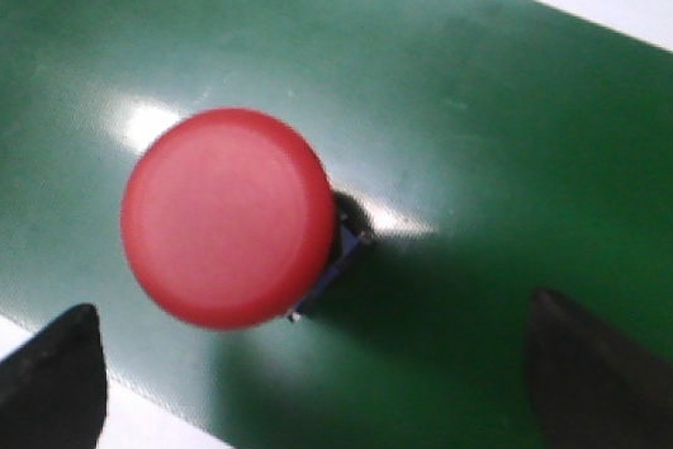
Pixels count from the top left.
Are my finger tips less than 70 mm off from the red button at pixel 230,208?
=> Yes
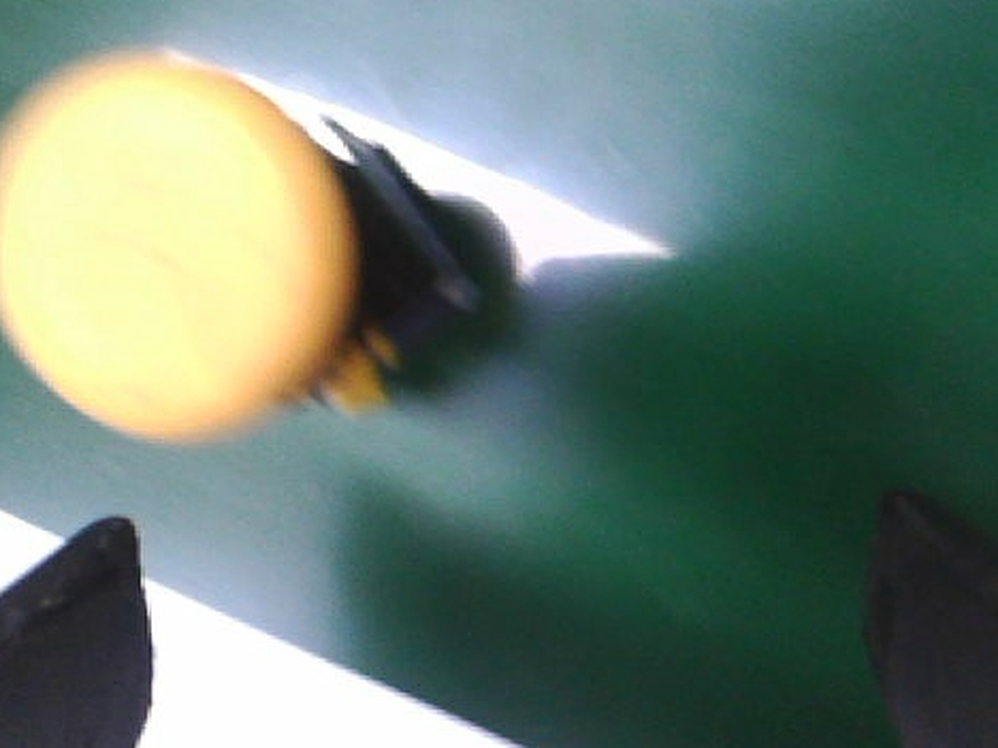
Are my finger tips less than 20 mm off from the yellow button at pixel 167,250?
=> No
